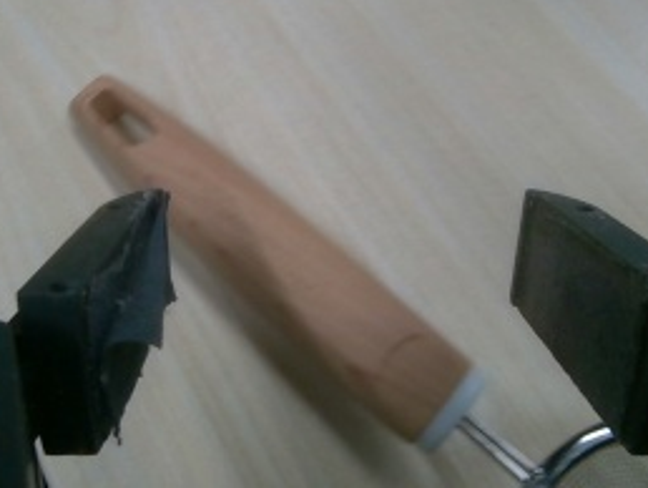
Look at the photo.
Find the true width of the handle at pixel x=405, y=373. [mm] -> 20 mm
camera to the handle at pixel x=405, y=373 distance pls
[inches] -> 4.1 in
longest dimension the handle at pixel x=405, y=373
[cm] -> 11.7 cm
